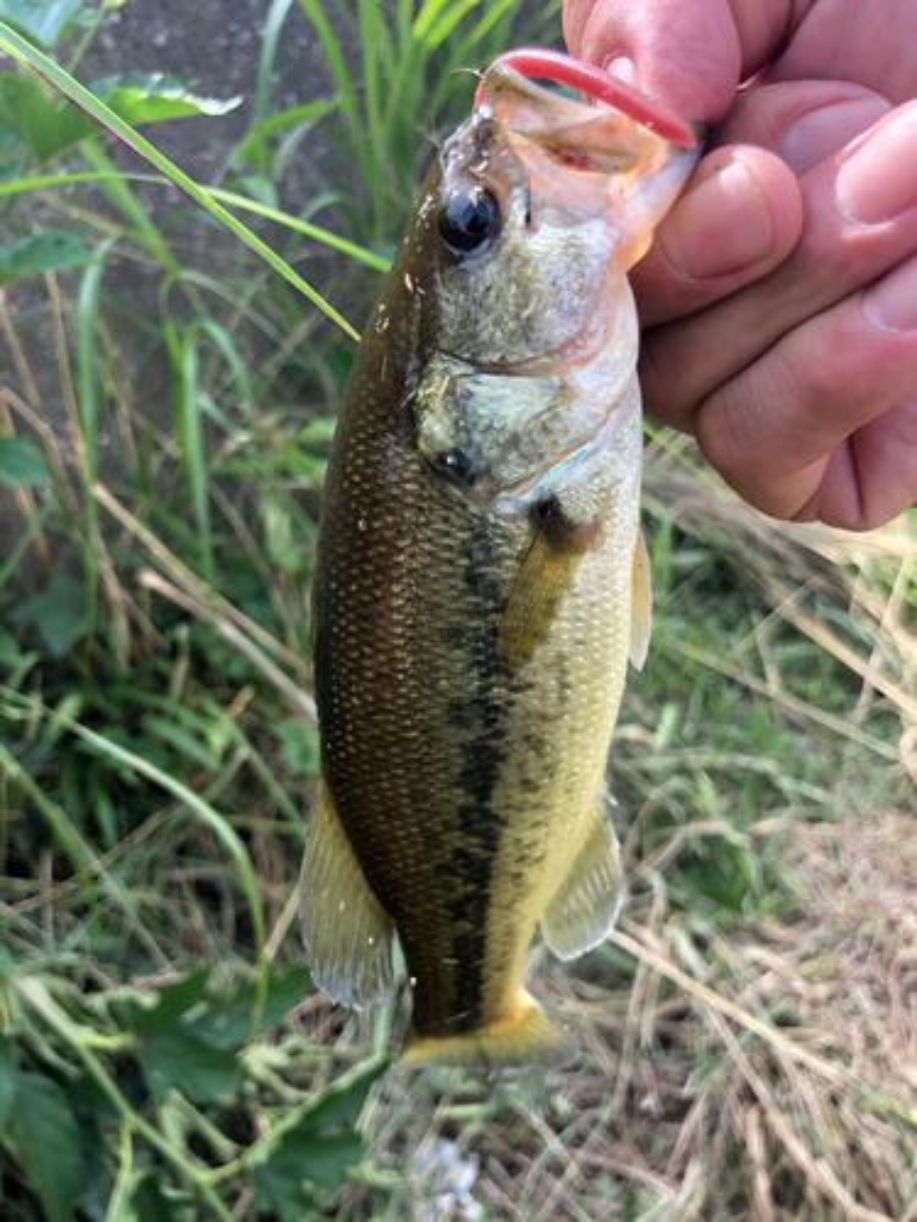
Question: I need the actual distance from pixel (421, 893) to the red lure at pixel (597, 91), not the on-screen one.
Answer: Around 5.8 inches

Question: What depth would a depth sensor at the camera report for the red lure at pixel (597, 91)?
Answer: Around 5.6 inches

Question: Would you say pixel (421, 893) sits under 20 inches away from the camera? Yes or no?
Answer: Yes

